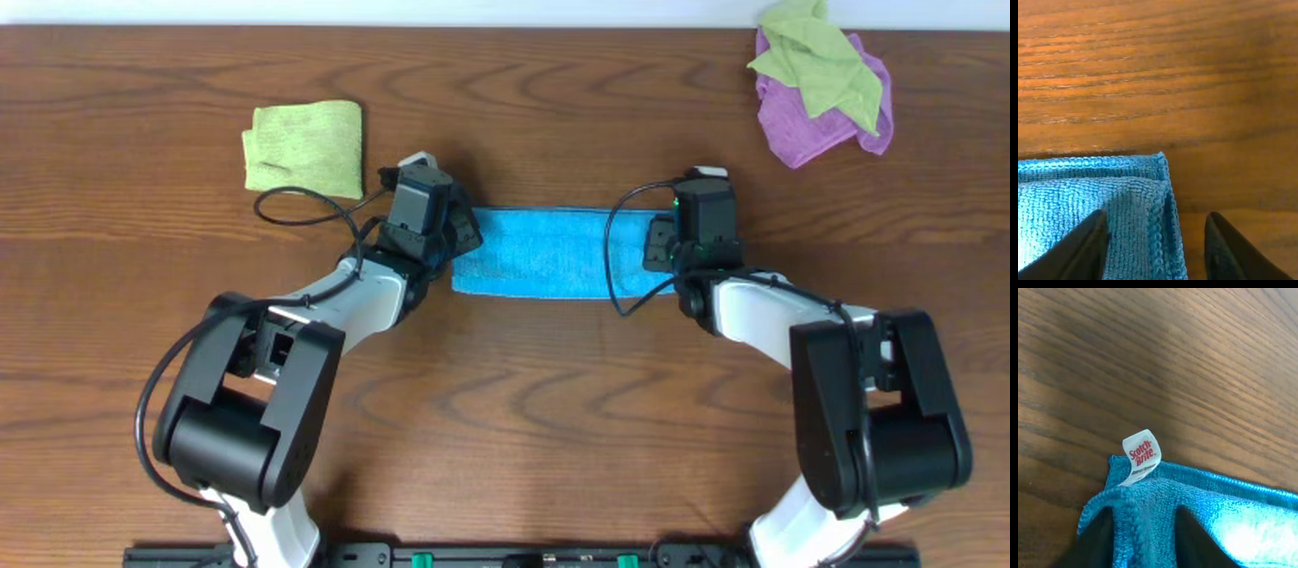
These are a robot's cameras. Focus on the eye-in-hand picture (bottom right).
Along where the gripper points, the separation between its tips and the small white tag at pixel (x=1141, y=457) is 1.5 inches.
